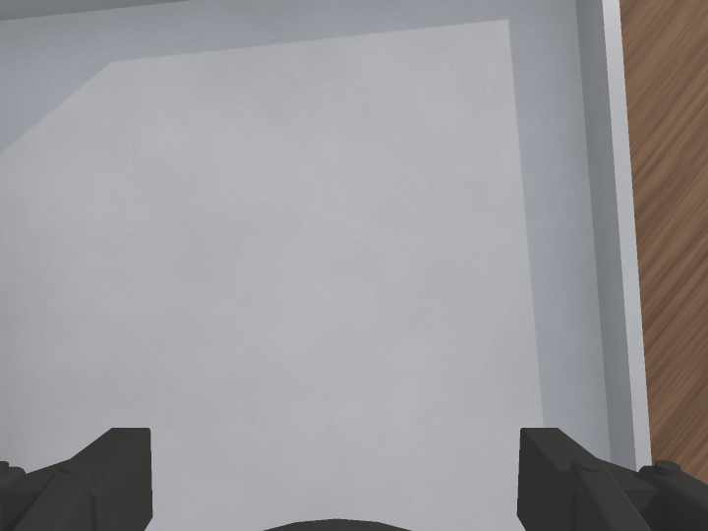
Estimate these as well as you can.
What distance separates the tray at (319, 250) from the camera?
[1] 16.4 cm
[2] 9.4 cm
1

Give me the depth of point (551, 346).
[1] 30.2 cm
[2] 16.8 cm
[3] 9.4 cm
2

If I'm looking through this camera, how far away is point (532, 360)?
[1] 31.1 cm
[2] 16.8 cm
2

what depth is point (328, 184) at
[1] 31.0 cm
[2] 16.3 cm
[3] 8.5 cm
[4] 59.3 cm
2

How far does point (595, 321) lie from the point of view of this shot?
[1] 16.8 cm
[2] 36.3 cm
1

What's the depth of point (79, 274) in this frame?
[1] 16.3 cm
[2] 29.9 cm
1

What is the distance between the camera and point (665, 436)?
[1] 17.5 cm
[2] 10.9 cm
1

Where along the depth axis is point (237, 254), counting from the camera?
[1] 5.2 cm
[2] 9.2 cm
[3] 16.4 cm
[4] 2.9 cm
3

